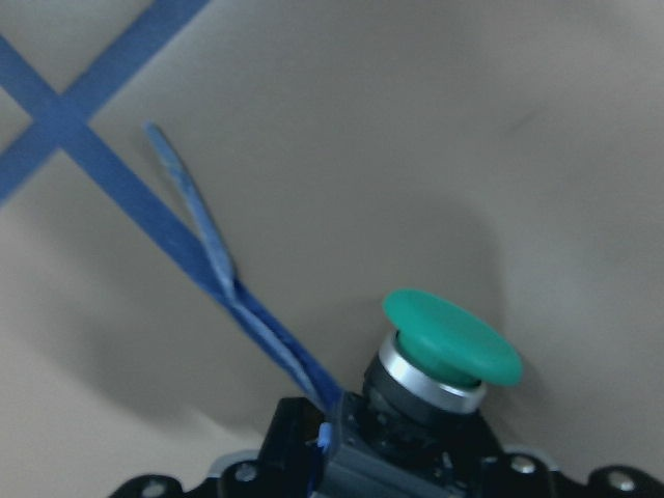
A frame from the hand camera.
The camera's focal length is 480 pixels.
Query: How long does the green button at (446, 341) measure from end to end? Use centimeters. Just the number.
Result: 4.2
